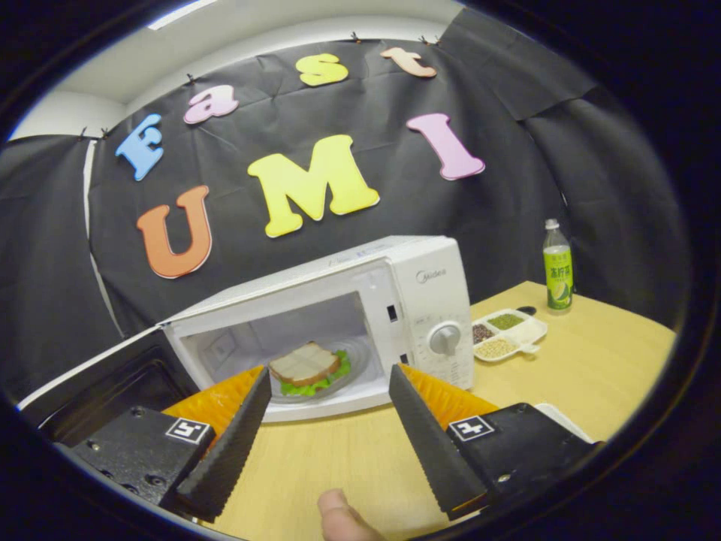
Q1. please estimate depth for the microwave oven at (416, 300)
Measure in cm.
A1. 25.9 centimetres

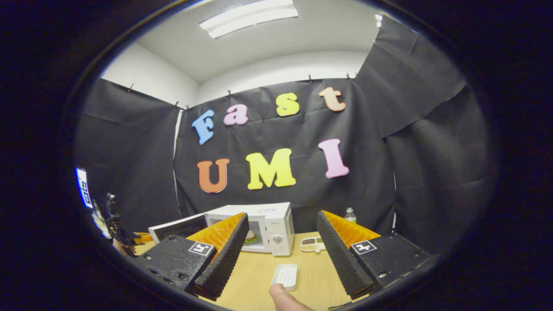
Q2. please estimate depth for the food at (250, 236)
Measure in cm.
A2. 62.8 centimetres

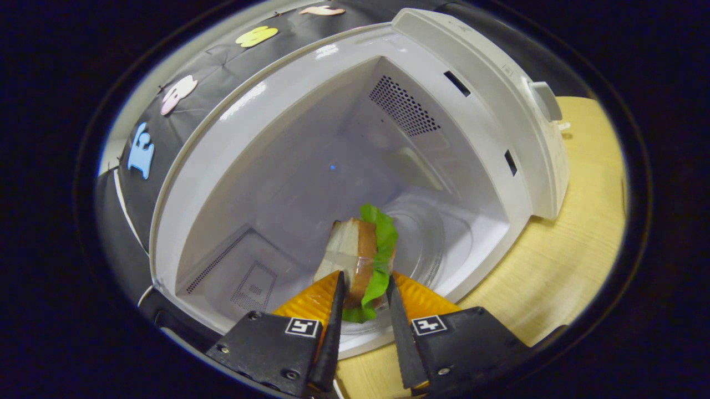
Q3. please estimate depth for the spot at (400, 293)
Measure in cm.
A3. 9.9 centimetres

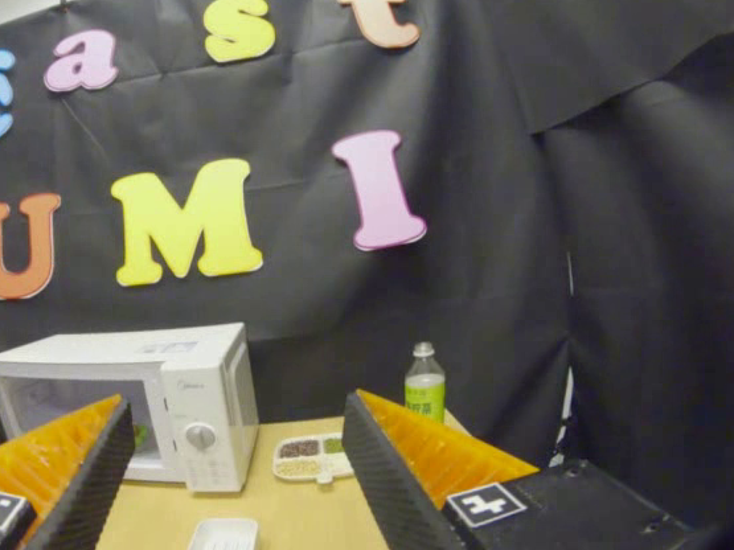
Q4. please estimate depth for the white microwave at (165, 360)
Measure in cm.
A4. 52.0 centimetres

